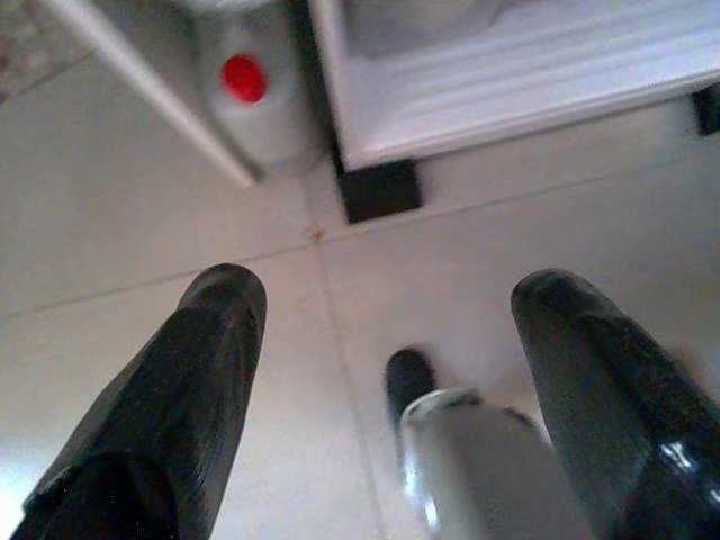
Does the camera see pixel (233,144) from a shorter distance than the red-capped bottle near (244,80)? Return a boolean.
false
